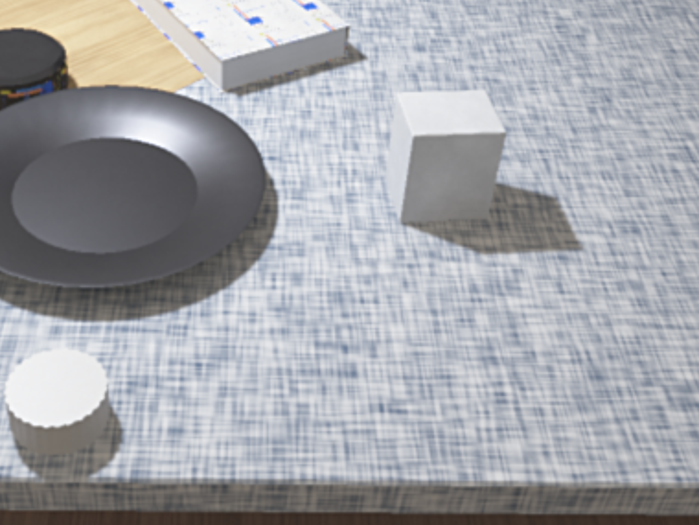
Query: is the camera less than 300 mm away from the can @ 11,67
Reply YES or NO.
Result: NO
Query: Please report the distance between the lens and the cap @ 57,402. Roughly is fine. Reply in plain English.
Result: 585 mm or so.
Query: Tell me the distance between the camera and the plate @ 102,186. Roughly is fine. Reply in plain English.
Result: It's 756 mm away.
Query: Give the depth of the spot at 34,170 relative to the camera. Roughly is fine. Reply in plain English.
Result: Depth: 763 mm.
